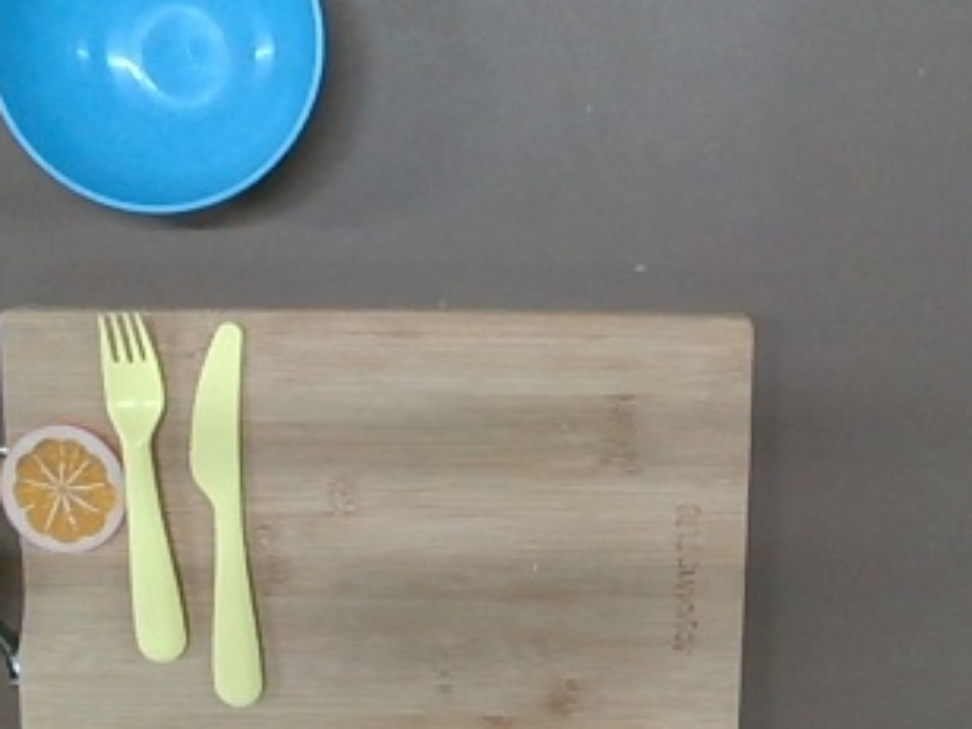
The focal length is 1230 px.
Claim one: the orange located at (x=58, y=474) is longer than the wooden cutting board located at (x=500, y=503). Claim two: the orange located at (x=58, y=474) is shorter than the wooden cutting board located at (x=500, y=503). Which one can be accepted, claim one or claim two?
claim two
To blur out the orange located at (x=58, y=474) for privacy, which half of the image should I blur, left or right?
left
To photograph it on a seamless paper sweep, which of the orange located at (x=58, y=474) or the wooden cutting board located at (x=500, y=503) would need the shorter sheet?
the orange
